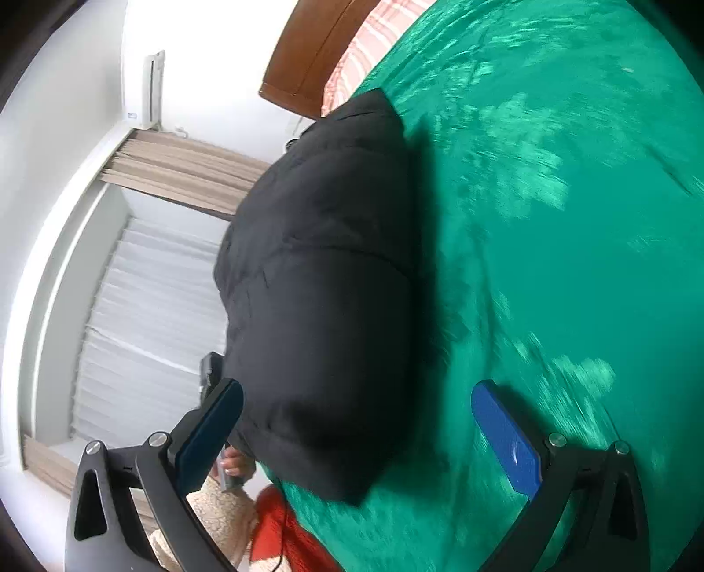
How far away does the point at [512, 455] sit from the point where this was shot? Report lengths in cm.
7.2 cm.

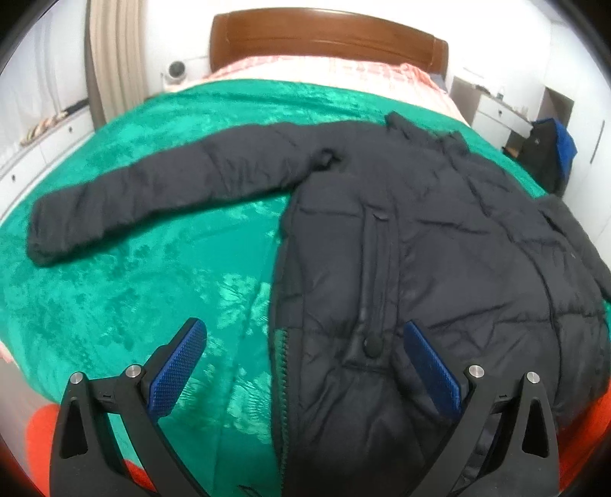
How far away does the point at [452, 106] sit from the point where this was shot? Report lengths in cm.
112.8 cm.

